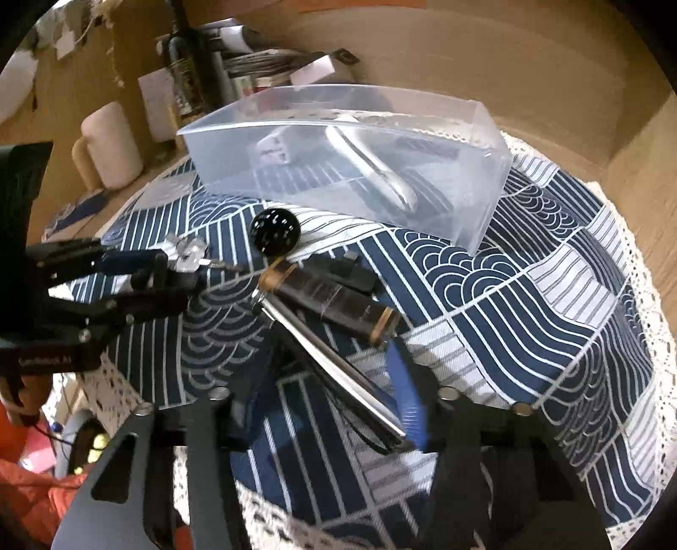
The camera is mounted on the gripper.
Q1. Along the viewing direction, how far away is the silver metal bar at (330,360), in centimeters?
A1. Estimated at 11.0 centimeters.

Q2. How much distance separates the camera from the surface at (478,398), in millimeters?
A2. It's 101 millimeters away.

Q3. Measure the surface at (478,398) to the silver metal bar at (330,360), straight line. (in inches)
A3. It's about 2.9 inches.

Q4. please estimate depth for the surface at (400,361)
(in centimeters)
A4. Somewhere near 9.5 centimeters.

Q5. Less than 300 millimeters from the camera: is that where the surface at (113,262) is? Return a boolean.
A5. true

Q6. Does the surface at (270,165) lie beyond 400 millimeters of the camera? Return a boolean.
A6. false

